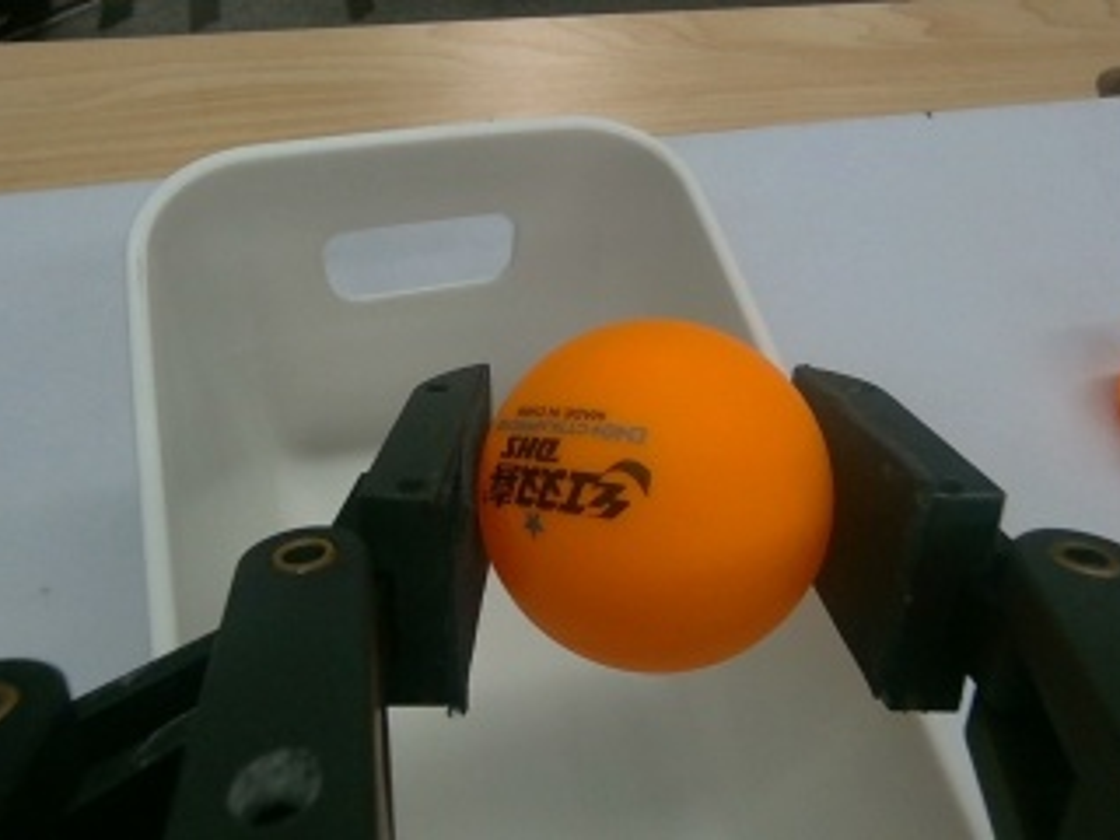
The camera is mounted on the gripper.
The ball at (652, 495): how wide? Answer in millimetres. Around 40 millimetres.
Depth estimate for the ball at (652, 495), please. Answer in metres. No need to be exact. Around 0.08 metres.
